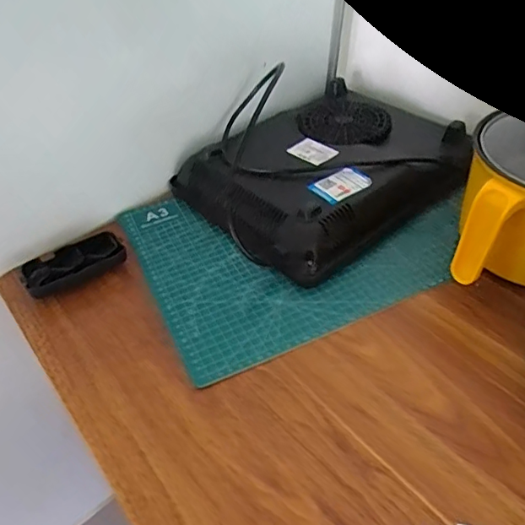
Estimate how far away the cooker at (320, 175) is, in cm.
66.8
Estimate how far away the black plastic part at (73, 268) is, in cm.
57.6
